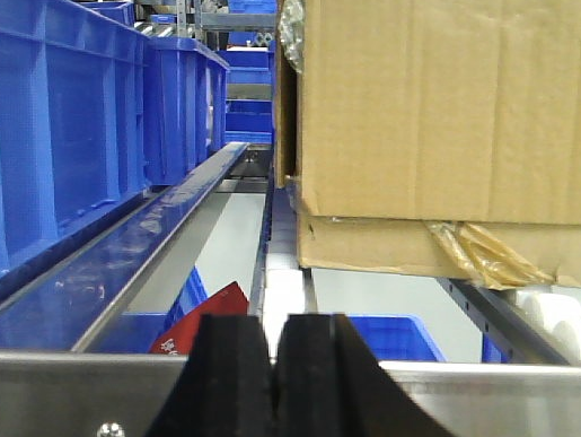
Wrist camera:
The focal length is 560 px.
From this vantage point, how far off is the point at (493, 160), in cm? approximately 31.0cm
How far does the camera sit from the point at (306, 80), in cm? approximately 31.6cm
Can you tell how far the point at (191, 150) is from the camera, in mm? approximately 720mm
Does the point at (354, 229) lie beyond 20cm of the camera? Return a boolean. true
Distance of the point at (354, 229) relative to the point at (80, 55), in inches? approximately 9.7in
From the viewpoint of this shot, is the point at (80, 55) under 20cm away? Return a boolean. false
